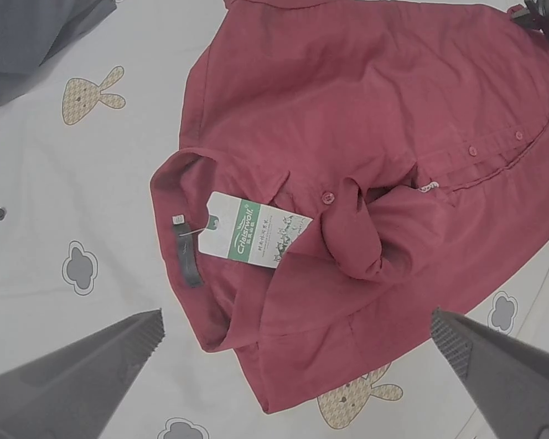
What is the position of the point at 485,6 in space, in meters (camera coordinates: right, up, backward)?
(0.343, 0.333, -0.309)

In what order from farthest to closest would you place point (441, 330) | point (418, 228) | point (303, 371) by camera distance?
1. point (303, 371)
2. point (418, 228)
3. point (441, 330)

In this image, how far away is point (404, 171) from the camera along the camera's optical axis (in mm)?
214

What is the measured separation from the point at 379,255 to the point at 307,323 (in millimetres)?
83

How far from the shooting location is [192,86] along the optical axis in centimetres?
22.5

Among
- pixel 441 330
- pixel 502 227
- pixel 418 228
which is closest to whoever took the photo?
pixel 441 330

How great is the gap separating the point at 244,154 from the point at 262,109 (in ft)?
0.163

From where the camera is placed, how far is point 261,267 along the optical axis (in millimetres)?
236

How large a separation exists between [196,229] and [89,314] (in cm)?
13.2

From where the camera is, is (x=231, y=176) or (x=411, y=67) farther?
(x=411, y=67)

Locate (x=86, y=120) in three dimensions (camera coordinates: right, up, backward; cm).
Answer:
(-20.6, 10.0, -26.7)

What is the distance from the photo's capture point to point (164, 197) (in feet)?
0.753

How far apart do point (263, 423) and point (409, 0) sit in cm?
55.2

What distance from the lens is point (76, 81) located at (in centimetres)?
27.2

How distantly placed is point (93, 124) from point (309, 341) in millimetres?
300

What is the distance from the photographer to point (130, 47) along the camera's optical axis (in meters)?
0.283

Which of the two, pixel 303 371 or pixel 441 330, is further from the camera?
pixel 303 371

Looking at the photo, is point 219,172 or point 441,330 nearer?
point 441,330

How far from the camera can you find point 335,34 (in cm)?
23.5

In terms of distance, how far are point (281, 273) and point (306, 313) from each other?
3.9cm

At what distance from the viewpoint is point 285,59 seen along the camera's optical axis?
22.7cm

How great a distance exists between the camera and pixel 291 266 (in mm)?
234

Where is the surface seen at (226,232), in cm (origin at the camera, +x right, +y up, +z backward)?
(-3.8, -1.0, -22.6)
